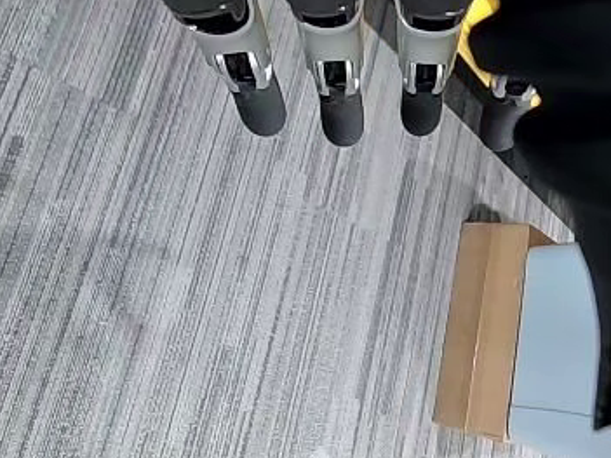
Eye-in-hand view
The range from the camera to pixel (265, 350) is 28.6 inches.
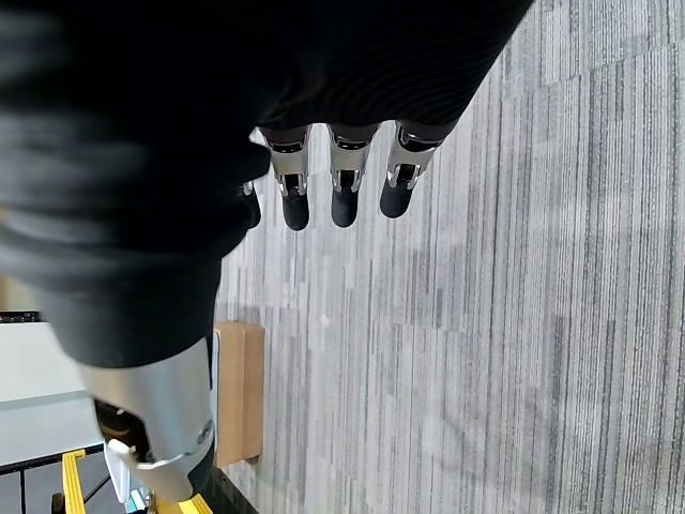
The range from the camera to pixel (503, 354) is 21.4 inches.
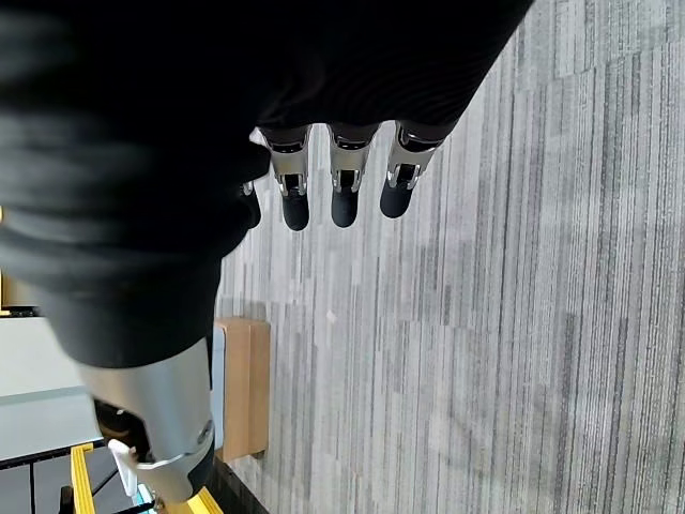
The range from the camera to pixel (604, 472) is 18.2 inches.
